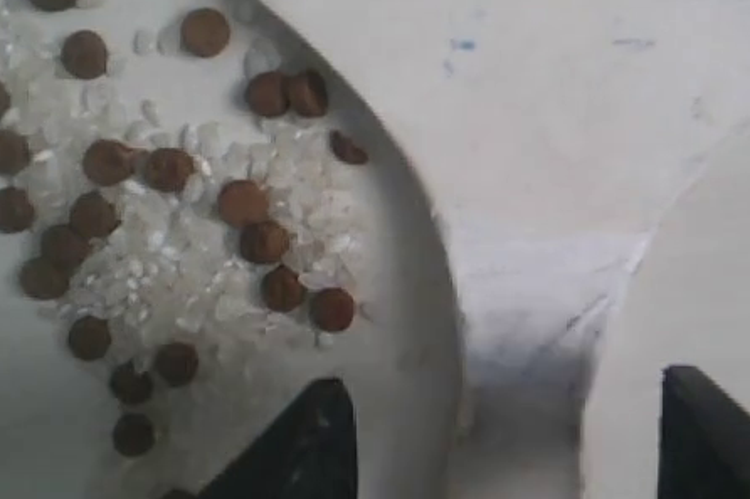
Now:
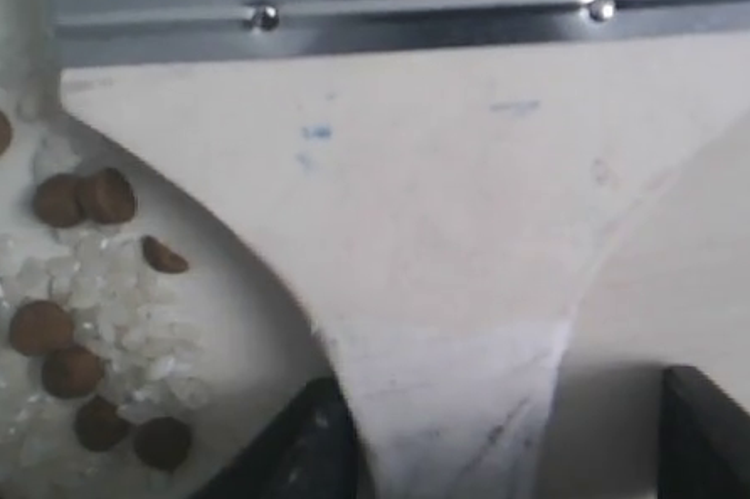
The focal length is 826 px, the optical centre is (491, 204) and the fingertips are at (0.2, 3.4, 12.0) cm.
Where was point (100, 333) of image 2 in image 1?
[290, 211]
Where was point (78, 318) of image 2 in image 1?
[272, 197]
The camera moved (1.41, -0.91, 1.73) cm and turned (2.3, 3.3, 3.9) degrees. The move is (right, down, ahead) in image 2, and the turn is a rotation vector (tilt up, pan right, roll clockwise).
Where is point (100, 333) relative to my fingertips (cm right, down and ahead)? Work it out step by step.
Same point in image 1: (290, 211)
Lens distortion: small
Without the rotation = (290, 211) rotated by (-2.3, -3.3, -3.9) degrees = (241, 260)
Disparity in x = 241 - 100 = 141 px
Pixels from centre = 241 - 491 = -250 px
Depth = (focal length * move right - pixels from centre * move ahead) / disparity = (826 * 1.41 - (-250) * 1.73) / 141 = (1164.66 - (-432.5)) / 141 = 1597.16 / 141 = 11.3 cm
Right of the camera = (x - centre x) * depth / focal length = (100 - 491) * 11.3 / 826 = -5.3 cm
Down from the camera = (y - centre y) * depth / focal length = (333 - 204) * 11.3 / 826 = 1.8 cm
Offset = (right, down, depth) - fingertips = (-5.3, 1.8, 11.3) - (0.2, 3.4, 12.0) = (-5.5, -1.6, -0.7) cm
Would closing now pinch that exact spot? no
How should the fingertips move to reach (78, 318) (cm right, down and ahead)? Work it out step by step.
Same point in image 1: (272, 197)
Lens distortion: small
Without the rotation = (272, 197) rotated by (-2.3, -3.3, -3.9) degrees = (221, 247)
Disparity in x = 221 - 78 = 143 px
Pixels from centre = 221 - 491 = -270 px
Depth = (focal length * move right - pixels from centre * move ahead) / disparity = (826 * 1.41 - (-270) * 1.73) / 143 = (1164.66 - (-467.1)) / 143 = 1631.76 / 143 = 11.4 cm
Right of the camera = (x - centre x) * depth / focal length = (78 - 491) * 11.4 / 826 = -5.7 cm
Down from the camera = (y - centre y) * depth / focal length = (318 - 204) * 11.4 / 826 = 1.6 cm
Offset = (right, down, depth) - fingertips = (-5.7, 1.6, 11.4) - (0.2, 3.4, 12.0) = (-5.9, -1.8, -0.6) cm
Would closing now pinch that exact spot? no
